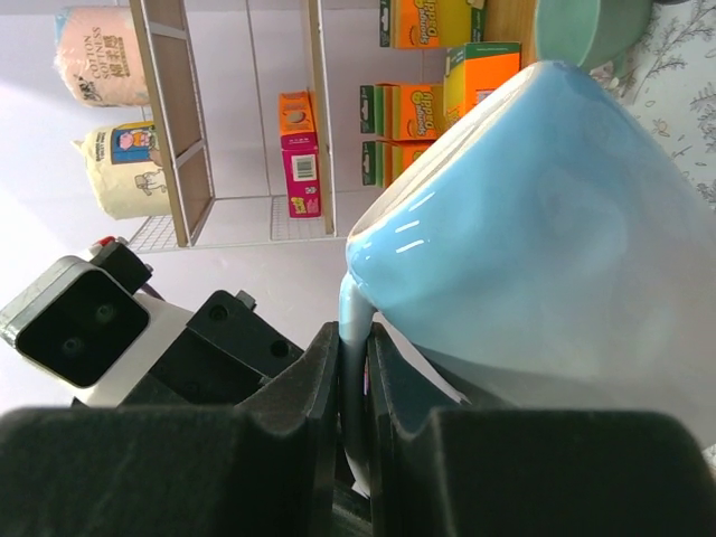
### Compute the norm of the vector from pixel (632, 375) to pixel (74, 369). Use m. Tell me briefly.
About 0.199 metres.

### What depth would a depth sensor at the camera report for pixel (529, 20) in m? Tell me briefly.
0.475 metres or so.

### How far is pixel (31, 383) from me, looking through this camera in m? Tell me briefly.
About 0.744 metres from the camera.

